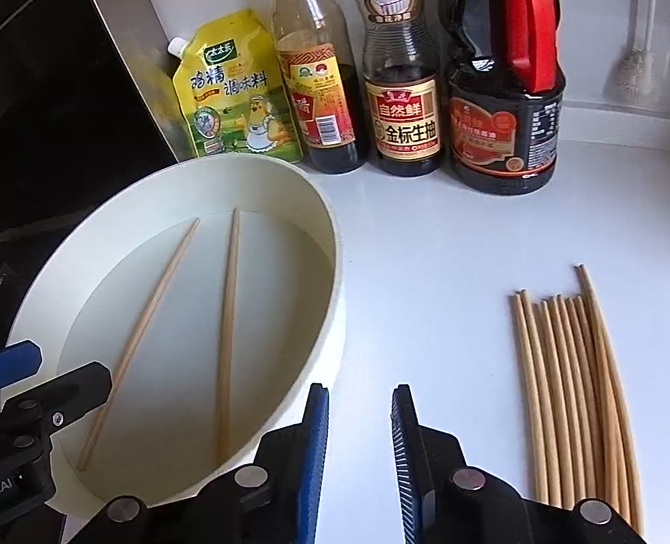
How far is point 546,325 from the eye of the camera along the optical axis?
0.819ft

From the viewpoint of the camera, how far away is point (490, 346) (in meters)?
0.255

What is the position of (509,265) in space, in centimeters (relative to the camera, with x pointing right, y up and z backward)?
(13.1, 0.6, -29.2)

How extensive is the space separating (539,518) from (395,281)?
0.246 meters

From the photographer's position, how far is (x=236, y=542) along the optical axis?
5.8 centimetres

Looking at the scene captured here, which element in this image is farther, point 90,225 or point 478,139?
point 90,225

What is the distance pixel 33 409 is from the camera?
10.7 cm

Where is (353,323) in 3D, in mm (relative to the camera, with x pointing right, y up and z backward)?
(13, -37, -291)

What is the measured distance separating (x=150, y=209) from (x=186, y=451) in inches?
8.96

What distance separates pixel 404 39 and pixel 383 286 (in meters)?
0.196

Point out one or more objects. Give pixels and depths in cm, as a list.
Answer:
- basin [337,305]: 20.4 cm

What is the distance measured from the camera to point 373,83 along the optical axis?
0.316 metres

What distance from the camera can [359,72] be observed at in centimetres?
34.8

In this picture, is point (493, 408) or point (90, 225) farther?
point (90, 225)

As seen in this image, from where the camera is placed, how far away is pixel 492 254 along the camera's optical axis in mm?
302

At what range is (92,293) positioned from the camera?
0.350 meters

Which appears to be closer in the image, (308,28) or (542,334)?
(542,334)

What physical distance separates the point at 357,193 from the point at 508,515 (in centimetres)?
34.2
